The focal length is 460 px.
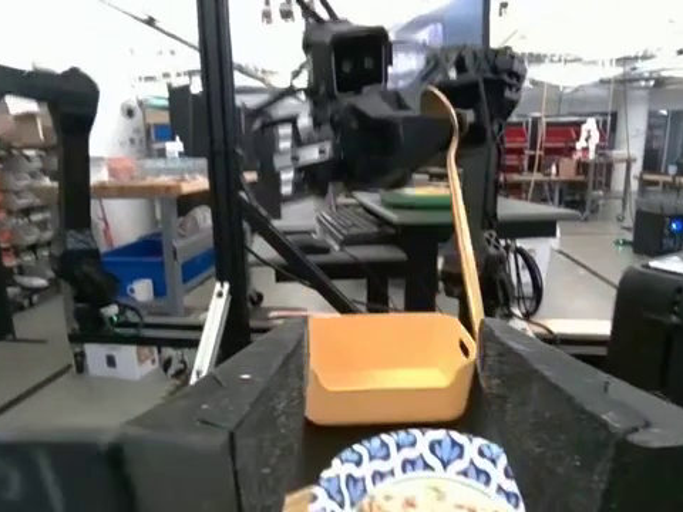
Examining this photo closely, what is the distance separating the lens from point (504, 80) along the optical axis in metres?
0.554

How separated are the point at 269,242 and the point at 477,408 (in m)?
0.373

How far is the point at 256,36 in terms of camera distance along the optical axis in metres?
4.164

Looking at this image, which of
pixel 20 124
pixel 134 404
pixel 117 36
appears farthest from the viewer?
pixel 117 36

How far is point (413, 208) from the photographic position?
1.153m

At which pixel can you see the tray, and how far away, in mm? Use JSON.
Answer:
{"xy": [389, 366], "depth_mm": 597}

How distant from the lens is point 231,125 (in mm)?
633

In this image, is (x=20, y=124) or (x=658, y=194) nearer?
(x=20, y=124)

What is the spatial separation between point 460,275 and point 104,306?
56.0cm

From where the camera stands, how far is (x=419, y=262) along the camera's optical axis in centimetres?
107.3

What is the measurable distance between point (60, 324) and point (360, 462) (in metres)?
3.496

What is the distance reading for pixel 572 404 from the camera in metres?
0.069

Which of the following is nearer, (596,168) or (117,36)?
(117,36)

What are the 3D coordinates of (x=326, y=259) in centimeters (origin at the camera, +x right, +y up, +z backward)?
(-3.2, -0.8, -104.0)

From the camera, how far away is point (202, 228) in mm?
2790

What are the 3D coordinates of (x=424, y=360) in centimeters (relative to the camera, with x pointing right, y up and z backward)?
(10.9, -13.6, -59.5)

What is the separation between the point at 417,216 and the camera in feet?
3.551

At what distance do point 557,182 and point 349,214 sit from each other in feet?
14.182
